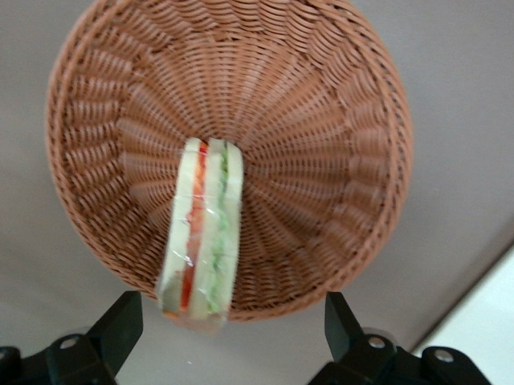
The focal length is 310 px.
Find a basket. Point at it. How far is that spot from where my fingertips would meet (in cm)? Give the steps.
Where the fingertips would meet: pixel (236, 296), depth ≈ 16.3 cm
Basket: pixel (321, 120), depth ≈ 26.7 cm
Forward = object depth − fingertip depth = 26.7 − 16.3 = 10.4 cm
Right of the fingertips ≈ 6.6 cm
Down from the fingertips ≈ -11.8 cm
Distance = √(forward² + right² + down²) = √(10.4² + 6.6² + (-11.8)²) = 17.1 cm
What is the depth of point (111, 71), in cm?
26.1
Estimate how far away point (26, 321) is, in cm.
40.6
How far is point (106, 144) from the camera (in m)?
0.292
